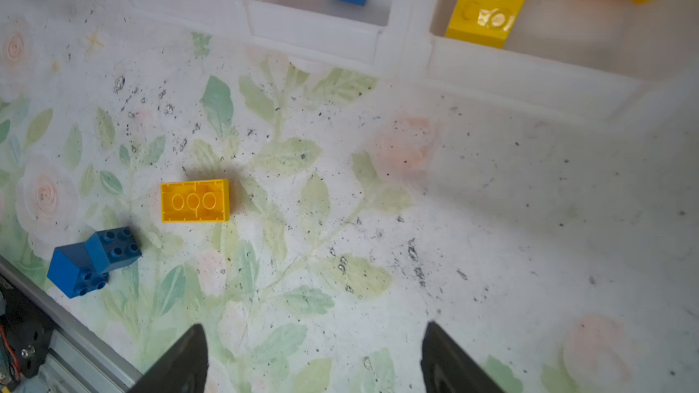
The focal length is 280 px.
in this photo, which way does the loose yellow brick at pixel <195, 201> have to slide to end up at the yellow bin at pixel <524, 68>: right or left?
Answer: right
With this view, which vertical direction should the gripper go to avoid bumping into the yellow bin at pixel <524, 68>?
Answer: down
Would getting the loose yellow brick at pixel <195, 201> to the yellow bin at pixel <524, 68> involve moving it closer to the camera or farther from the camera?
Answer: closer
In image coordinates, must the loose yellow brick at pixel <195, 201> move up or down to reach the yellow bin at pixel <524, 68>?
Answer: up
